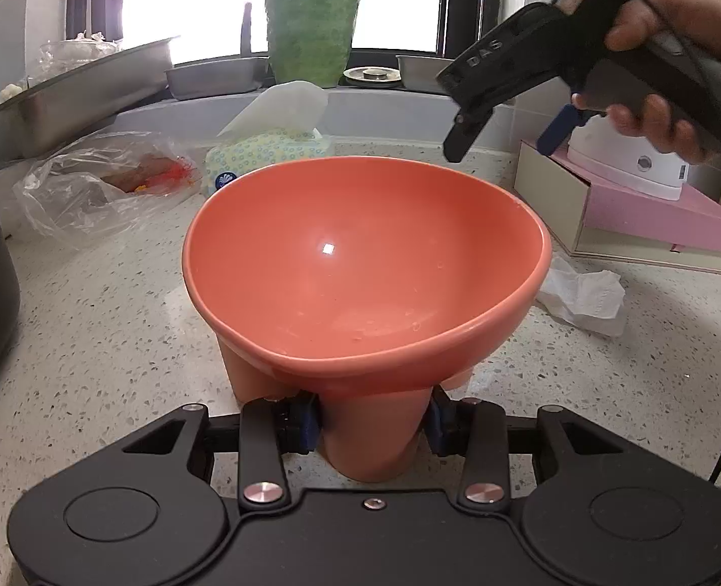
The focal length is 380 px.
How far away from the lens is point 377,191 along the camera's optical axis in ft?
0.614

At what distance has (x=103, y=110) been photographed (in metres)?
0.363

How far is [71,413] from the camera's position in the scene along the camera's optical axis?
0.142 meters

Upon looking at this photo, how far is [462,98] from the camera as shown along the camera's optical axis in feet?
0.630

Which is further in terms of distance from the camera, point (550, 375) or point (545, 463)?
point (550, 375)

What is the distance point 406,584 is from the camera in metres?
0.041

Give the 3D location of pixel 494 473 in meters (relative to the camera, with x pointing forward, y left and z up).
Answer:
(0.063, -0.025, -0.035)

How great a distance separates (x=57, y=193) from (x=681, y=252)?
0.618 metres

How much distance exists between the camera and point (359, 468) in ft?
0.394

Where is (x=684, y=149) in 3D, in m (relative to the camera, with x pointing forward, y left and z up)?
(0.127, -0.162, 0.072)

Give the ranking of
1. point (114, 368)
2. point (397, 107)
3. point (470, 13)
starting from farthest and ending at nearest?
point (470, 13) > point (397, 107) > point (114, 368)

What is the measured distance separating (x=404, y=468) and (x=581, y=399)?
0.336 feet

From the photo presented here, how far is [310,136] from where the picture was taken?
360 mm

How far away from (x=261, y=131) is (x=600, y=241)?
341mm

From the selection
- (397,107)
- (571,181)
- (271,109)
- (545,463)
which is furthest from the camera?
(397,107)

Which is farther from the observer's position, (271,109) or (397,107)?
(397,107)

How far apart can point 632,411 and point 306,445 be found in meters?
0.168

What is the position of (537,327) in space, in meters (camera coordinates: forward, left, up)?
(0.209, -0.106, -0.021)

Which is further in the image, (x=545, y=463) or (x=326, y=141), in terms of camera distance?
(x=326, y=141)

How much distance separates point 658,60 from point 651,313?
0.186 metres

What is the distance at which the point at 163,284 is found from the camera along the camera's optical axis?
23.8 centimetres

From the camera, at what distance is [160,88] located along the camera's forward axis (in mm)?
456

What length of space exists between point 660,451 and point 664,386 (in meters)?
0.053
